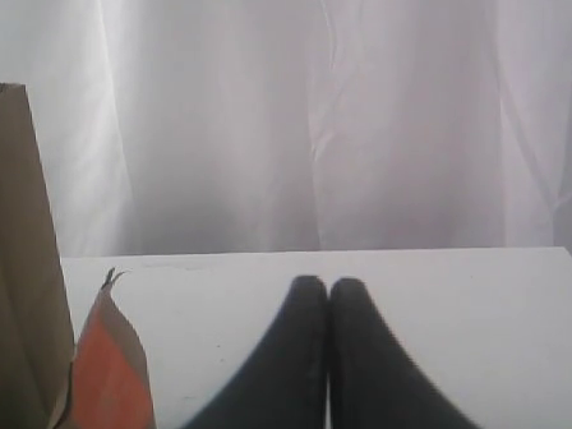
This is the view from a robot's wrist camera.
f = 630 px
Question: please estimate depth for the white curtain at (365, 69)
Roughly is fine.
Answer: 75 cm.

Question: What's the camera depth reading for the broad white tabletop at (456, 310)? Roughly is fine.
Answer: 63 cm.

